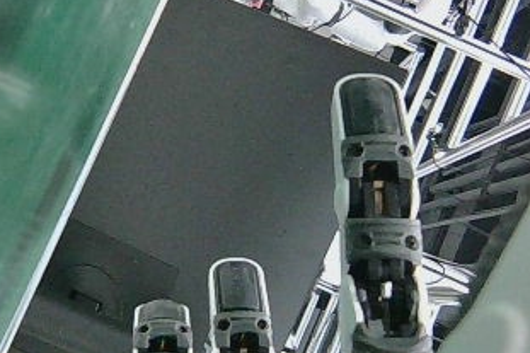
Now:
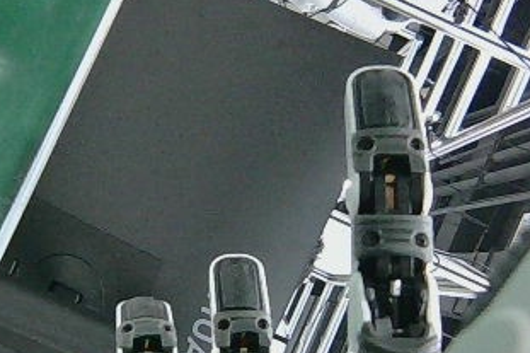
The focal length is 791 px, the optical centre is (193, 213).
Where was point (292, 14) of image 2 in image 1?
[294, 29]
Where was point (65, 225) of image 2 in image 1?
[89, 238]
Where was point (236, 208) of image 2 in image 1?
[248, 219]
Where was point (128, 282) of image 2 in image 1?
[147, 290]
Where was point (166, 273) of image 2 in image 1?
[183, 281]
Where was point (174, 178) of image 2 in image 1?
[189, 191]
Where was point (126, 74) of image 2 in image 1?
[142, 92]
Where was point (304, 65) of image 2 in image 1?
[311, 82]
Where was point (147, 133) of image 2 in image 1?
[162, 148]
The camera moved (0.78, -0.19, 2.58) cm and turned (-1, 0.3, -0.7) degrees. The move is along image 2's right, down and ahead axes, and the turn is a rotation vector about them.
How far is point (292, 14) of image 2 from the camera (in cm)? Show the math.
Match in image 1: (294, 29)
Lens distortion: small
With the camera's turn undone = (294, 29) rotated by (1, -0.3, 0.7) degrees = (293, 16)
Shift in y = 16 − 14 = 2 px, too small to triangulate
Depth ≈ 56.2 cm
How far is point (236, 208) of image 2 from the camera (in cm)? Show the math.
Match in image 1: (248, 219)
Lens distortion: small
With the camera's turn undone = (248, 219) rotated by (1, -0.3, 0.7) degrees = (244, 206)
Shift in x = 244 − 236 = 8 px, too small to triangulate
Depth ≈ 58.4 cm
